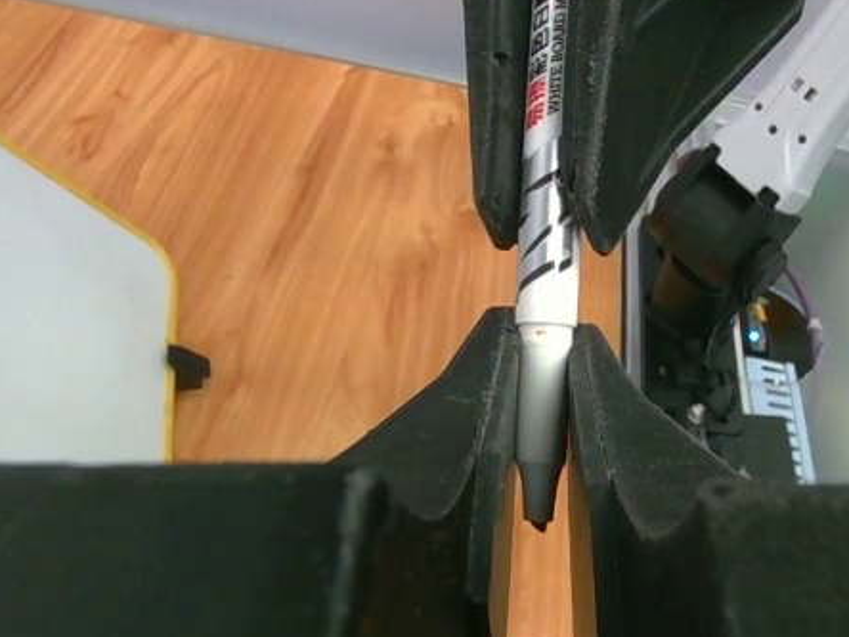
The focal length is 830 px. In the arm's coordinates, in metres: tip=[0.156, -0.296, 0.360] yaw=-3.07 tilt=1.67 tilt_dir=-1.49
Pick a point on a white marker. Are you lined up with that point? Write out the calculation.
White marker: at (551, 240)
Where the gripper would land if it went straight down: (542, 331)
Gap right in the picture ≈ -0.002 m
Gap up in the picture ≈ -0.004 m
Picture right, in the arm's axes = (cos(yaw), sin(yaw)) = (cos(-3.07), sin(-3.07)) = (-0.997, -0.072)
Picture up, in the arm's axes = (-sin(yaw), cos(yaw)) = (0.072, -0.997)
Move = gap right * picture right + gap up * picture up = -0.002 * (-0.997, -0.072) + (-0.004) * (0.072, -0.997) = (0.002, 0.004) m
Target = tip + move = (0.156, -0.296) + (0.002, 0.004) = (0.158, -0.292) m
Distance to move = sqrt(0.002^2 + 0.004^2) = 0.004 m
Lined up (within 0.02 m)? 0.004 < 0.02, so yes
